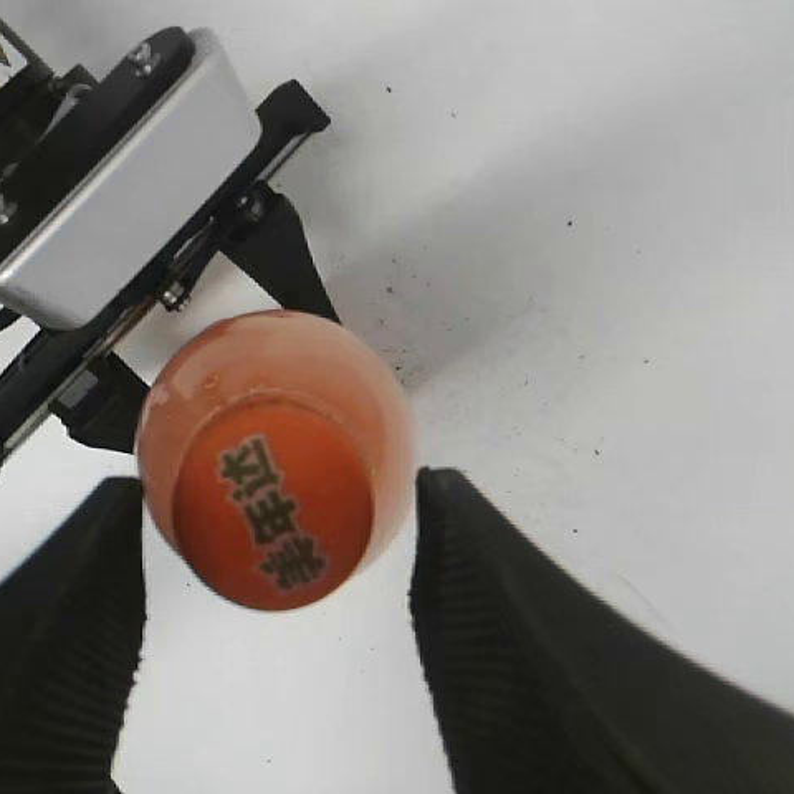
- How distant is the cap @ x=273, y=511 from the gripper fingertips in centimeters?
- 0.8 cm
